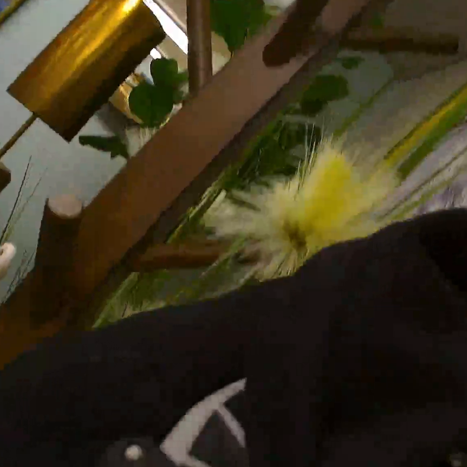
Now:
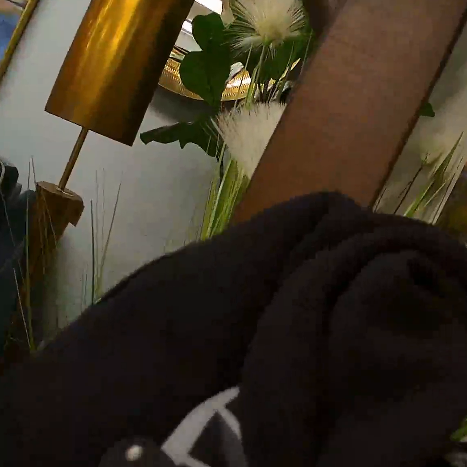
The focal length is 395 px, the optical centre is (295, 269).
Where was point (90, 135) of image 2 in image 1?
[37, 122]
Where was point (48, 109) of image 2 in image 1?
[9, 90]
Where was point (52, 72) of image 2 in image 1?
[20, 59]
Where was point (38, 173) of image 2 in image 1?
out of view
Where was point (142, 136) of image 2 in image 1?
[81, 138]
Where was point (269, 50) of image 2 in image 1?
hidden
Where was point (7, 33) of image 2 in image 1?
out of view
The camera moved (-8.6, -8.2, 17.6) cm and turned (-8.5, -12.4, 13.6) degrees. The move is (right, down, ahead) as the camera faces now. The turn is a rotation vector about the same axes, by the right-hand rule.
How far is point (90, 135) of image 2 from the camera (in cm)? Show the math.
Match in image 1: (37, 122)
Lens distortion: too large to triangulate
Estimated depth ≈ 134.8 cm
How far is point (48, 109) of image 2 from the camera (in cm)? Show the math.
Match in image 1: (9, 90)
Lens distortion: too large to triangulate
Estimated depth ≈ 80.3 cm
